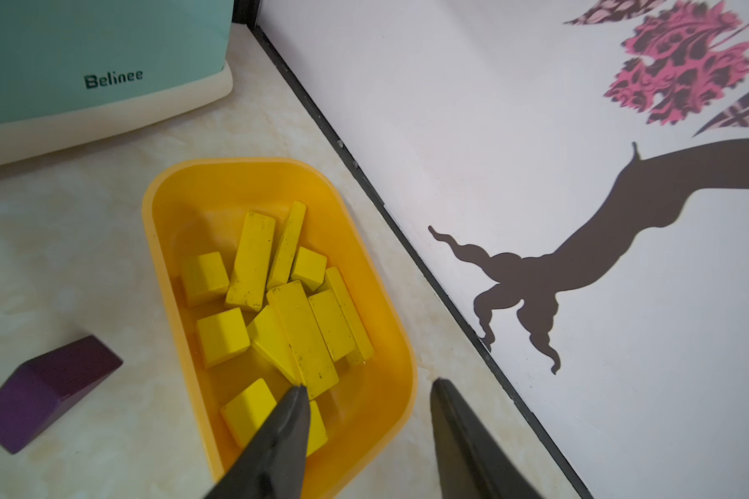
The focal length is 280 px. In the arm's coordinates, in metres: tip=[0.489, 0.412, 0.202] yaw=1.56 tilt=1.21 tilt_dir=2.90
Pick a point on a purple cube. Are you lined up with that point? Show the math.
Purple cube: pixel (51, 381)
Spot straight below the gripper: (249, 443)
Offset right in the image ≈ -0.121 m
Offset up in the image ≈ 0.019 m
Image right, in the arm's axes = (cos(yaw), sin(yaw)) = (cos(1.56), sin(1.56)) = (0.011, 1.000)
Image up, in the arm's axes = (-sin(yaw), cos(yaw)) = (-1.000, 0.011)
Move = offset right * image right + offset up * image up = -0.121 * (0.011, 1.000) + 0.019 * (-1.000, 0.011) = (-0.020, -0.121) m
New position = tip + move = (0.489, 0.412) + (-0.020, -0.121) = (0.469, 0.291) m
Length of the move = sqrt((-0.020)^2 + (-0.121)^2) = 0.123 m
Lined up (within 0.02 m)? 0.123 >= 0.02, so no
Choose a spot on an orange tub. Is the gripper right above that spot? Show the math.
Orange tub: pixel (201, 196)
Spot straight below the gripper: (249, 443)
Offset right in the image ≈ -0.098 m
Offset up in the image ≈ 0.166 m
Image right, in the arm's axes = (cos(yaw), sin(yaw)) = (cos(1.56), sin(1.56)) = (0.011, 1.000)
Image up, in the arm's axes = (-sin(yaw), cos(yaw)) = (-1.000, 0.011)
Move = offset right * image right + offset up * image up = -0.098 * (0.011, 1.000) + 0.166 * (-1.000, 0.011) = (-0.167, -0.096) m
New position = tip + move = (0.489, 0.412) + (-0.167, -0.096) = (0.322, 0.316) m
Length of the move = sqrt((-0.167)^2 + (-0.096)^2) = 0.193 m
Lined up (within 0.02 m)? 0.193 >= 0.02, so no
